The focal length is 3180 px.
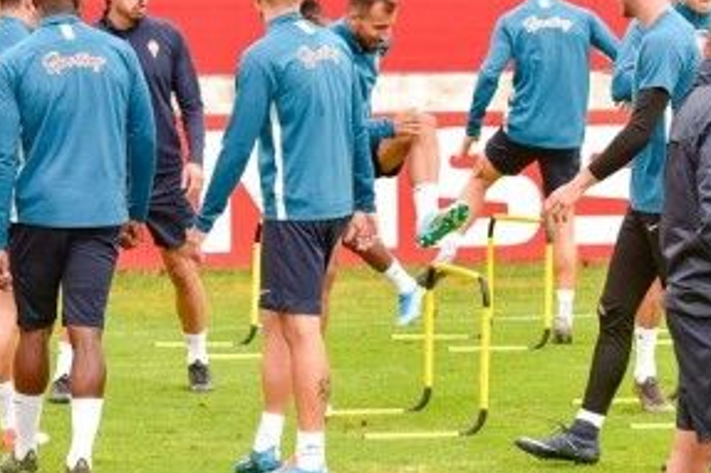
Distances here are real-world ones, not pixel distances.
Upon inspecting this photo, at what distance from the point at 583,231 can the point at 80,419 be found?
10788mm

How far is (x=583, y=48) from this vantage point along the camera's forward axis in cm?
1941

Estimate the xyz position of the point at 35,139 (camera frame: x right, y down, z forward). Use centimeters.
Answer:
(-135, -41, 1352)

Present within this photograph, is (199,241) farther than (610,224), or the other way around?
(610,224)

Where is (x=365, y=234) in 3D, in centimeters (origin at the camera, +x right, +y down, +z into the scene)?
(4, -1, 1428)

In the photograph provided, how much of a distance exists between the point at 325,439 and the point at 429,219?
4.28 meters

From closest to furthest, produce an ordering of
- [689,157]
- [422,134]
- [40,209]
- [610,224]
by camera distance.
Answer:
[689,157] → [40,209] → [422,134] → [610,224]

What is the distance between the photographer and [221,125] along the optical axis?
76.6 ft

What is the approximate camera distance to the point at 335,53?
13796 mm

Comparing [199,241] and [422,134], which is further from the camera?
[422,134]

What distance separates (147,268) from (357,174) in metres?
9.41

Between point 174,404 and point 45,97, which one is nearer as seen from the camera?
point 45,97

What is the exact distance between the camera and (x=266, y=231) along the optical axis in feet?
45.2

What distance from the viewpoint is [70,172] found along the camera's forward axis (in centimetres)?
1351

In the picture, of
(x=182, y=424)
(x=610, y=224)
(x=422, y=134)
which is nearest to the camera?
(x=182, y=424)

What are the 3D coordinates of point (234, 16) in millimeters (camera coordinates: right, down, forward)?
(-897, -1629, 23552)

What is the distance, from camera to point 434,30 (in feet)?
78.9

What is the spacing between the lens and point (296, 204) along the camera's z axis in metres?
13.7

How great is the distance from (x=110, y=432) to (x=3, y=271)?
2228mm

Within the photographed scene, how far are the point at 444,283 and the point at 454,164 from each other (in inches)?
42.3

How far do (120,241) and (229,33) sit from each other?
9756 mm

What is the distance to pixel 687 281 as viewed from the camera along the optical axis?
1074 centimetres

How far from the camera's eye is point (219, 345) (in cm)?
1942
